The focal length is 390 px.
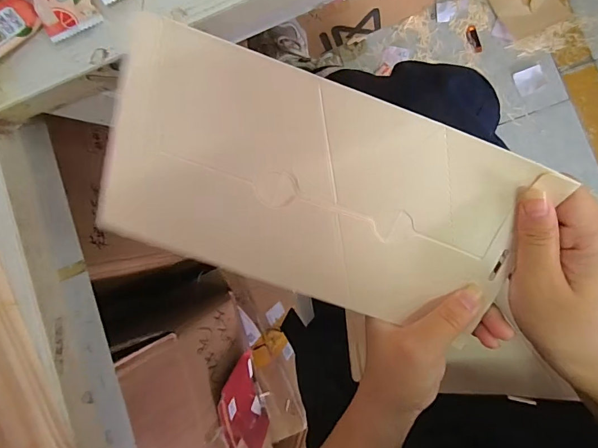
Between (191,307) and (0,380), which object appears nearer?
(0,380)

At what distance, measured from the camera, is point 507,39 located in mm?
843

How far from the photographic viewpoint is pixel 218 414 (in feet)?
1.96

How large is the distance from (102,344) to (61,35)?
0.827 ft

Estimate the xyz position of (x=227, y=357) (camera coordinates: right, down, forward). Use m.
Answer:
(-0.112, 0.213, 0.674)

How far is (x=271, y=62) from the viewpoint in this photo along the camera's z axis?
0.19 m

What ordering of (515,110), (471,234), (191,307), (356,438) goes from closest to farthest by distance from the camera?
(471,234) → (356,438) → (191,307) → (515,110)

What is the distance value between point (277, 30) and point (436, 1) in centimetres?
46.5

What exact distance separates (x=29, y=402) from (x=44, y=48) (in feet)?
0.80

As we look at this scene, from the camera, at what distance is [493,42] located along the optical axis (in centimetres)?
85.0

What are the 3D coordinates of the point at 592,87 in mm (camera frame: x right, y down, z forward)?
(655, -304, 814)

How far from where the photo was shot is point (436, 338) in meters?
0.23

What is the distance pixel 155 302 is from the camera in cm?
72.9

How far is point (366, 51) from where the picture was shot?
917 millimetres

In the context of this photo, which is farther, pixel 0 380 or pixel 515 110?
pixel 515 110

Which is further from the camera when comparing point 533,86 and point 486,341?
point 533,86

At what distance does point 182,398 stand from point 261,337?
0.718ft

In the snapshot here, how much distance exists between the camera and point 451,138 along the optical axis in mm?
198

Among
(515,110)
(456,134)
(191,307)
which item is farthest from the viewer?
(515,110)

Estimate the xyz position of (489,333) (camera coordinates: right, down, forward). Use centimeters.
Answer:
(11.5, 6.5, 23.9)

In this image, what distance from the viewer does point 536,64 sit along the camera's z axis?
2.738ft

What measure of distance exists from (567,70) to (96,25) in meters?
0.95

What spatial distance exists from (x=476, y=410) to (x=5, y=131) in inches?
17.58
